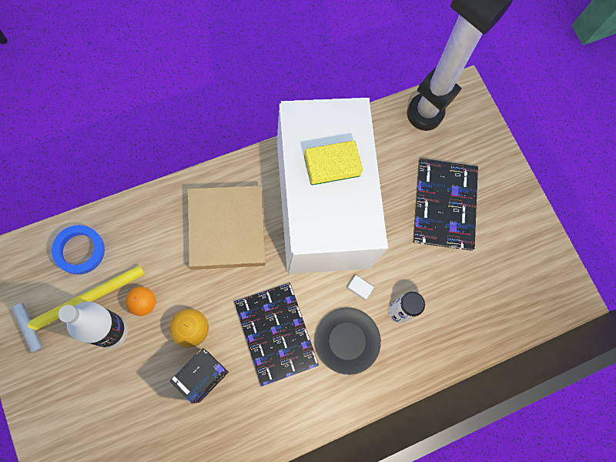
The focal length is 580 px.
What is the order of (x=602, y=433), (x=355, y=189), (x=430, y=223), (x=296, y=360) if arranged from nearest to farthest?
(x=355, y=189), (x=296, y=360), (x=430, y=223), (x=602, y=433)

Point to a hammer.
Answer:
[51, 315]

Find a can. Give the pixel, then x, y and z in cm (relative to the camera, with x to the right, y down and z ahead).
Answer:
(406, 307), at (20.8, 16.1, 122.0)

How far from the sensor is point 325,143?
1.233m

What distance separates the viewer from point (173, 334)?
123.6 cm

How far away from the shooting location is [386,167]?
4.750 ft

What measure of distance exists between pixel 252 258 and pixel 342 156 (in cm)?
32.0

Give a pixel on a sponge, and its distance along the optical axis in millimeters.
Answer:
(333, 162), 1185 millimeters

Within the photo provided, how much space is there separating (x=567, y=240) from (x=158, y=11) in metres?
1.709

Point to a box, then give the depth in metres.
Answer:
(199, 376), 1.124 metres

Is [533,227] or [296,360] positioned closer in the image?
[296,360]

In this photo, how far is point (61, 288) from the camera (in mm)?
1307

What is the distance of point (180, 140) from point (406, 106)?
37.31 inches

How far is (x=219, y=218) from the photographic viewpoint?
1.341m

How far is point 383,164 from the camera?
4.755 feet

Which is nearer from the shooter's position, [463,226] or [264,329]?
[264,329]

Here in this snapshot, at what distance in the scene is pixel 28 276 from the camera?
130.8 cm

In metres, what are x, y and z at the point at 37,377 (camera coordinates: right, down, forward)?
(-0.585, 0.317, 1.253)

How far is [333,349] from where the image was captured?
1.314 m

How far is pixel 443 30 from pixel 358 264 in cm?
141.0

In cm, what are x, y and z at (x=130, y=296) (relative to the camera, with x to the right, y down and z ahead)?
(-38.6, 14.3, 126.0)
